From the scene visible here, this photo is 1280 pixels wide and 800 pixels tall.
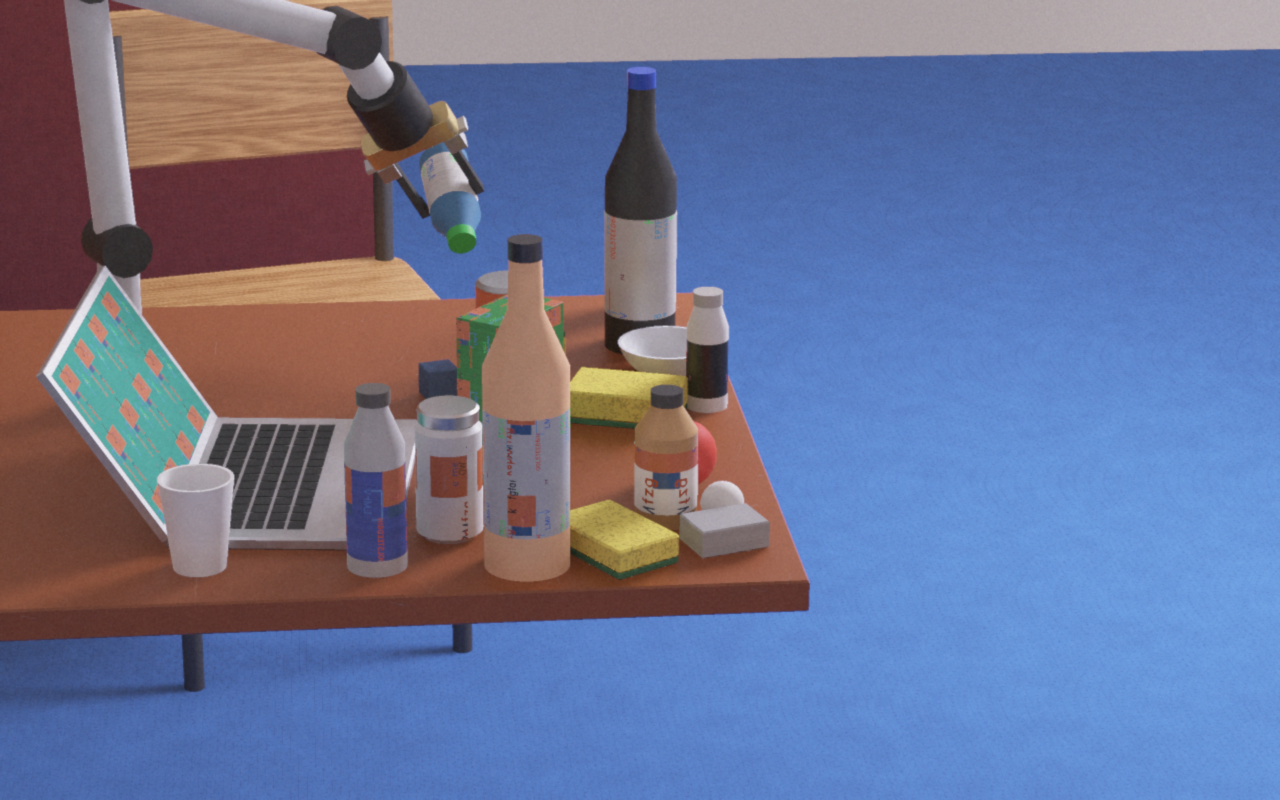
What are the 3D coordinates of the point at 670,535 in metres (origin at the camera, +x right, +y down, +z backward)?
(0.027, 0.120, -2.633)

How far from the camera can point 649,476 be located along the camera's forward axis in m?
2.70

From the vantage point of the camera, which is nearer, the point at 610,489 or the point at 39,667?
the point at 610,489

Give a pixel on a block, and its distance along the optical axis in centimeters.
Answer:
(724,530), 265.3 centimeters

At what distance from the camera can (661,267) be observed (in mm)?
3134

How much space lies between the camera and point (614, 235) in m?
3.13

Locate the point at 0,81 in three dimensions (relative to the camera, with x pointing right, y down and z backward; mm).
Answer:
(-962, -479, -4484)

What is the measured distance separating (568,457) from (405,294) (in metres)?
1.64

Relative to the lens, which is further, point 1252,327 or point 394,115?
point 1252,327

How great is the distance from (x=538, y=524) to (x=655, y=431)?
164 millimetres

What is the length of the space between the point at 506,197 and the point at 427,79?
103.1 cm

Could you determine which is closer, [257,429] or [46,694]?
[257,429]

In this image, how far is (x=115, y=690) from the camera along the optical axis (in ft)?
13.29

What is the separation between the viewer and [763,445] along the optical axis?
4931 millimetres

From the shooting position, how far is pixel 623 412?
295.3 cm

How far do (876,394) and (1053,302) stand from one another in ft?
2.08

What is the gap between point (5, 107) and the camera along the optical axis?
4498 millimetres

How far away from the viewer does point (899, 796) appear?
3778 mm

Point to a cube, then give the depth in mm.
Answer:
(437, 378), 3016 mm
